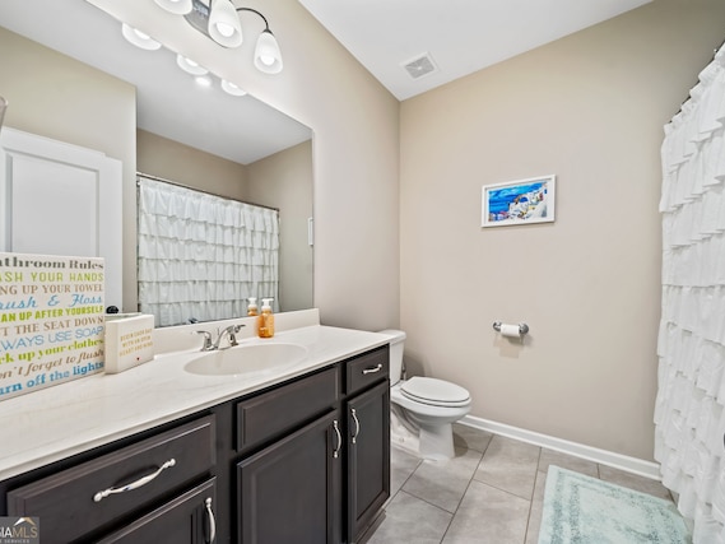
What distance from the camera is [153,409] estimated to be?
64 cm

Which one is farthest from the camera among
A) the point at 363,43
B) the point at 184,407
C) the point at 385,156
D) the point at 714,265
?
the point at 385,156

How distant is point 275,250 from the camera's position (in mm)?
1594

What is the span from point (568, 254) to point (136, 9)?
7.96ft

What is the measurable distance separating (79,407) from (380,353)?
0.96m

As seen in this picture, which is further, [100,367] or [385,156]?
[385,156]

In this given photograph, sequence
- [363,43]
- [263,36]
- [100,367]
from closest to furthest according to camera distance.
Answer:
[100,367]
[263,36]
[363,43]

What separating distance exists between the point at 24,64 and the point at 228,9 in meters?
0.73

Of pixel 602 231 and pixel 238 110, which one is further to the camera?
pixel 602 231

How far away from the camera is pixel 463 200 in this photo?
2.22 metres

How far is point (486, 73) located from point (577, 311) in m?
1.77

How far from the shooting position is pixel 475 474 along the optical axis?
169cm

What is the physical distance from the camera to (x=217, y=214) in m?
1.35

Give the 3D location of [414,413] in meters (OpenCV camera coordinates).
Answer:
(0.32, 0.85, 1.77)

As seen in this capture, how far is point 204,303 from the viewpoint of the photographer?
1280mm

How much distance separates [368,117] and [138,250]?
1788 mm

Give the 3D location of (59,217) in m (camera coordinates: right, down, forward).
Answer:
(-0.92, -0.17, 0.91)

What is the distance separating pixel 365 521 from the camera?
47.0 inches

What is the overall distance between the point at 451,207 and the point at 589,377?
1436 millimetres

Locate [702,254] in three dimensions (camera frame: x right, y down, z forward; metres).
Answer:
(1.29, -0.07, 1.10)

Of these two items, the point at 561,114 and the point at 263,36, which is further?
the point at 561,114

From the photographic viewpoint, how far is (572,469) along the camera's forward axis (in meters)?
1.71

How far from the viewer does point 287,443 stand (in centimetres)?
89
